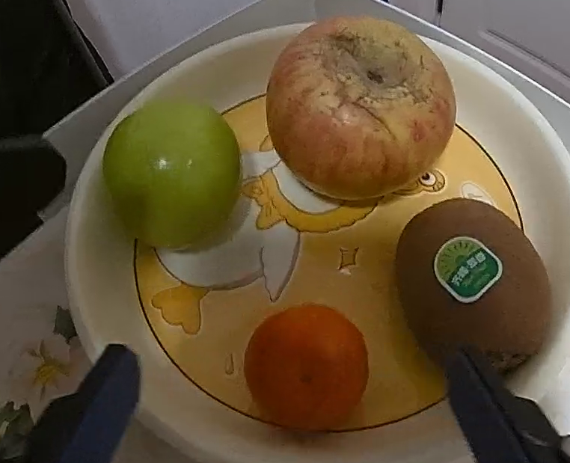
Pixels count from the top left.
[request] If you measured from the camera, how much farther would the green apple located at <173, 173> be than the kiwi located at <473, 286> (inches)? Reply in plain English.
[reply] The green apple located at <173, 173> is farther by 1.2 inches.
[request] If you measured from the camera, how much farther would the big red-yellow apple located at <361, 117> be than the point at <71, 452> (inches)? Reply in plain English.
[reply] The big red-yellow apple located at <361, 117> is farther by 2.8 inches.
[request] If you measured from the camera, how much farther would the cream bowl located at <109, 319> be than the small orange located at <305, 366> (inches)? Reply in plain English.
[reply] The cream bowl located at <109, 319> is farther by 1.0 inches.
[request] If you measured from the camera, how much farther would the point at <90, 104> be than the point at <330, 156> (inches)? Reply in plain English.
[reply] The point at <90, 104> is farther by 1.9 inches.
[request] If you measured from the camera, how much farther would the point at <548, 242> be than the point at <497, 268> (inches)? Reply in plain English.
[reply] The point at <548, 242> is farther by 1.1 inches.
[request] If you measured from the camera, how much farther would the point at <379, 171> be than the point at <503, 396> (inches)? Reply in plain English.
[reply] The point at <379, 171> is farther by 2.5 inches.
